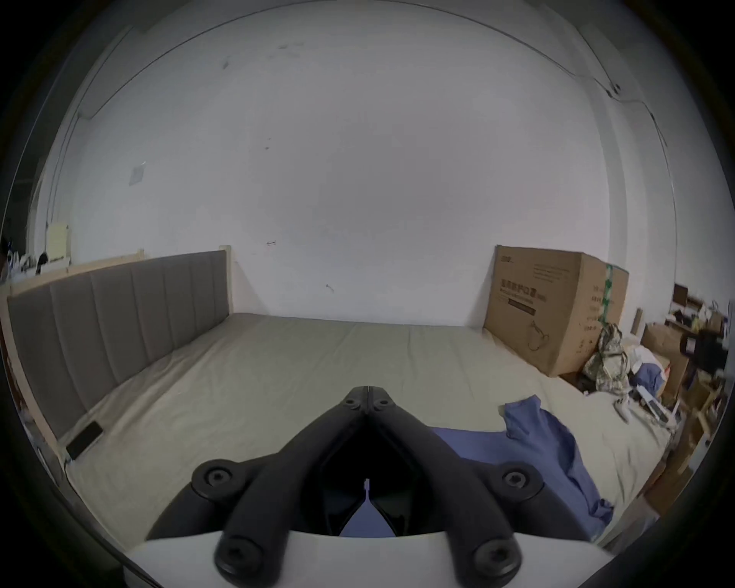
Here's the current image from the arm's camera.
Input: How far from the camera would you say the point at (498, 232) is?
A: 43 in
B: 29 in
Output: A
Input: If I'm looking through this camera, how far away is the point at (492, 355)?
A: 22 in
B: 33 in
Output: B
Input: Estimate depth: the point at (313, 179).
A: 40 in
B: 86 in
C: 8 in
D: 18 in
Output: A
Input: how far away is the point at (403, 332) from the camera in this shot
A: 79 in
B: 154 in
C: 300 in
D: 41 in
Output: D
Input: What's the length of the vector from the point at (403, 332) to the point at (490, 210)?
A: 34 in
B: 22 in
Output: A
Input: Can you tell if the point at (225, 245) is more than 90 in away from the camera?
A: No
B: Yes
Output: A
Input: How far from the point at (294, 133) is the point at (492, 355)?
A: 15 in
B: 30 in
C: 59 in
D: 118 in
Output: C
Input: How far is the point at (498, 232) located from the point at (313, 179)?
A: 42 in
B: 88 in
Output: A
